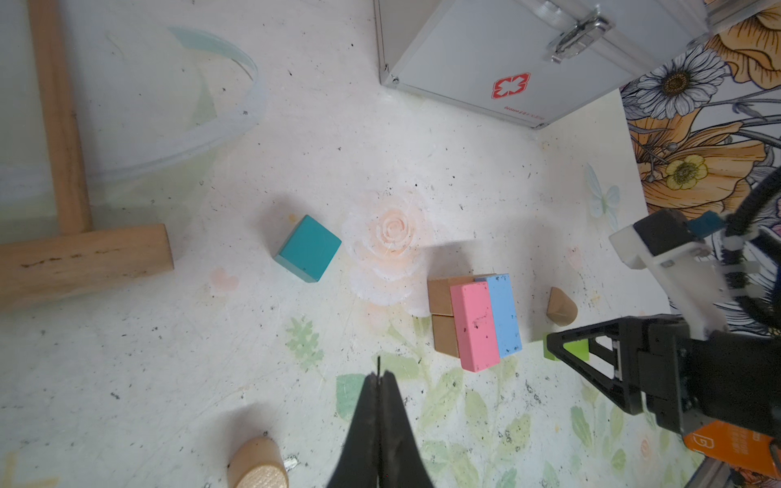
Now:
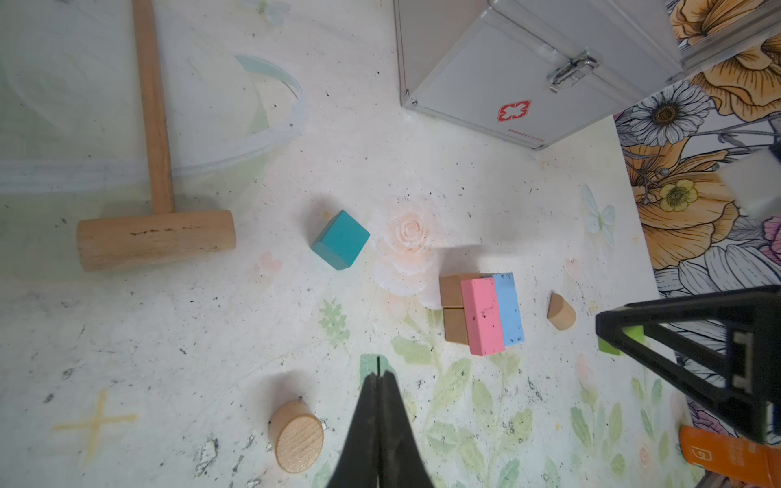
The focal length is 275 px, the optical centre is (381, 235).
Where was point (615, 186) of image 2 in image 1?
[620, 165]
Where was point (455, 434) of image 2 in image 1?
[447, 451]
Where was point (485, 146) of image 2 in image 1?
[479, 127]
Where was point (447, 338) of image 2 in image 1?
[436, 348]
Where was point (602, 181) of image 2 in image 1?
[606, 160]
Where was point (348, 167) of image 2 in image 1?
[318, 160]
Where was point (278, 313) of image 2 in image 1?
[236, 338]
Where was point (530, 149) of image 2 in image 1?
[529, 128]
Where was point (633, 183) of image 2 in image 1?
[639, 160]
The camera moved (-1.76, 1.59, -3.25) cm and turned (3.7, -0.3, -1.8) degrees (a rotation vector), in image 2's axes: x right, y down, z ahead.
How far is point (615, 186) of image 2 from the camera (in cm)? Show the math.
Match in image 1: (620, 165)
Lens distortion: small
Corrected for the turn = (620, 165) rotated by (-3.7, 0.3, 1.8) degrees = (621, 191)
Disparity in x = 621 - 615 = 6 px, too small to triangulate
Depth by eye ≈ 52.9 cm
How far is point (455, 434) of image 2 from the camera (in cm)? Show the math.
Match in image 1: (447, 451)
Lens distortion: small, but non-square pixels can throw off triangulation
Depth by eye ≈ 25.3 cm
